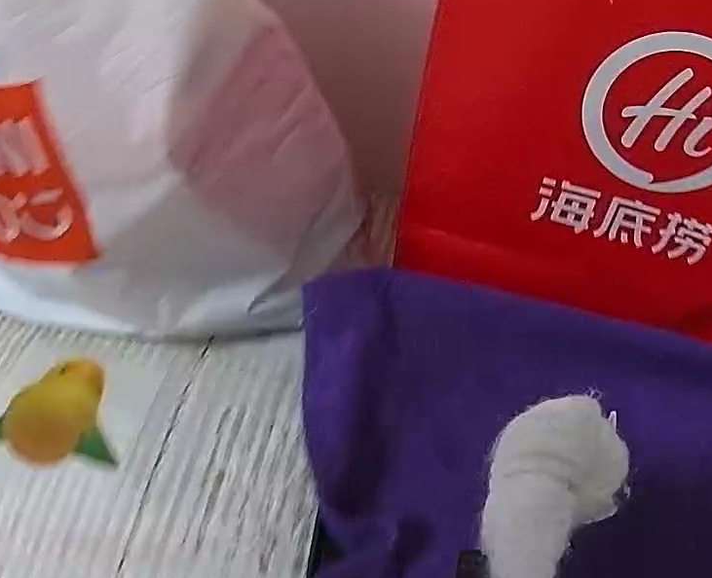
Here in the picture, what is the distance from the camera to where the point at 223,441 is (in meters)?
0.278

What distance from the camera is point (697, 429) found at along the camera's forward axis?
293 millimetres

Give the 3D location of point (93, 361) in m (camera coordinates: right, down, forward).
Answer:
(-0.144, 0.032, 0.303)

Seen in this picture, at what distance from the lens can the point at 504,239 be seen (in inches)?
12.23

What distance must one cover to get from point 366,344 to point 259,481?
81 millimetres

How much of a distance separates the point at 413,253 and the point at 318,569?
184 mm

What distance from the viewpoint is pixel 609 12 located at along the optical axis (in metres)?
0.215

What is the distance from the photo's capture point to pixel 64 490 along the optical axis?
9.93 inches

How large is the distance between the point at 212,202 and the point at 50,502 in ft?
0.517

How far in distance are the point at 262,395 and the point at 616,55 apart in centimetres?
23.0

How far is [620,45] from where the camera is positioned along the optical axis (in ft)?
0.731

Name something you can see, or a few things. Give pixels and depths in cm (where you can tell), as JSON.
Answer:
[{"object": "fluffy white cloth", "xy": [553, 489]}, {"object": "fruit-printed tabletop", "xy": [47, 568], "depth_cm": 22.6}, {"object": "fuzzy purple towel", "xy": [698, 500], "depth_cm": 26.2}]

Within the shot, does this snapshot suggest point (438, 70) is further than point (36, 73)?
Yes

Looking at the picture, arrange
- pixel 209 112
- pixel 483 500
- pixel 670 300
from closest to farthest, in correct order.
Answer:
pixel 209 112 < pixel 483 500 < pixel 670 300

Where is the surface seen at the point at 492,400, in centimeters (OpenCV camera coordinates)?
(6.9, 5.7, 29.5)

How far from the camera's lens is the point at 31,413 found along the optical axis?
0.279 m

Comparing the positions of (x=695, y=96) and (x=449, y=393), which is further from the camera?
(x=449, y=393)

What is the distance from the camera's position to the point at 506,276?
325 mm
